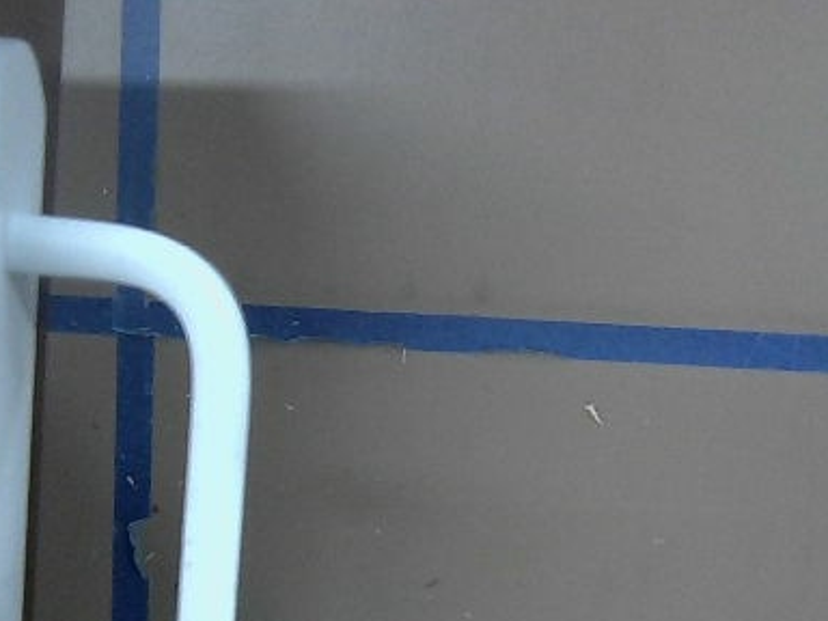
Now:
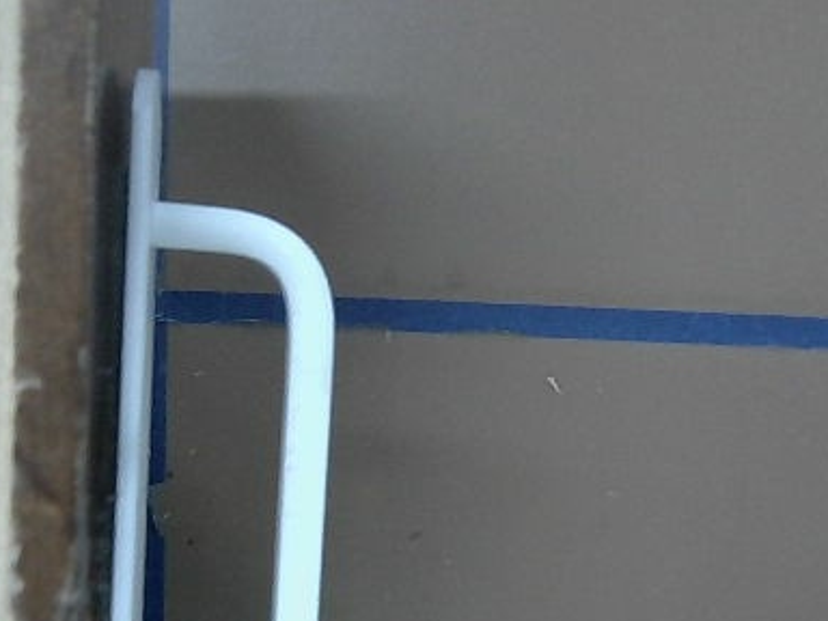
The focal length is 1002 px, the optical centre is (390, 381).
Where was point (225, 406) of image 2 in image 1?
hidden
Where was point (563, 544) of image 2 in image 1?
[603, 596]
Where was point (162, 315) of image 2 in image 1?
[148, 329]
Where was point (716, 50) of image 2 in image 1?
[789, 30]
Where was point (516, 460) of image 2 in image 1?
[550, 499]
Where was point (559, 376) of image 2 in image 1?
[601, 404]
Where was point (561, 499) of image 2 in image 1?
[601, 544]
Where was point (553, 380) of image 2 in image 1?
[593, 409]
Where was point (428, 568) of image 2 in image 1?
[447, 620]
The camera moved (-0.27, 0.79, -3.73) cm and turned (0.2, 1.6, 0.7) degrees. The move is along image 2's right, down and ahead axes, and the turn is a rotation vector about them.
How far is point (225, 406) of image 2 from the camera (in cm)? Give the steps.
In image 1: hidden, so can't triangulate
Depth ≈ 30.3 cm
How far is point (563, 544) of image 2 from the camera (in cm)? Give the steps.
In image 1: (603, 596)
Lens distortion: small
With the camera's turn undone = (603, 596) rotated by (-0.2, -1.6, -0.7) degrees = (577, 596)
Disparity in y = 596 − 544 = 52 px
Pixels from centre = 596 − 381 = 215 px
Depth = (focal length × move down − pixels from centre × move ahead) ÷ disparity = (1002 × 0.79 − 215 × (-3.73)) ÷ 52 = (791.58 − (-801.95)) ÷ 52 = 1593.53 ÷ 52 = 30.6 cm
